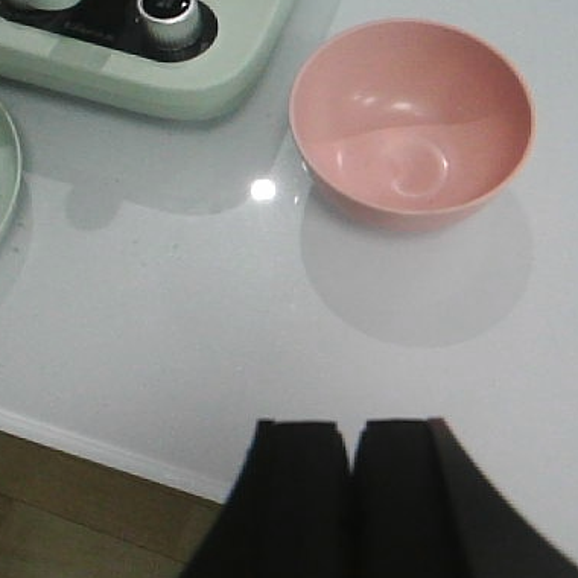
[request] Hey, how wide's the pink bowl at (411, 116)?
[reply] 126 mm
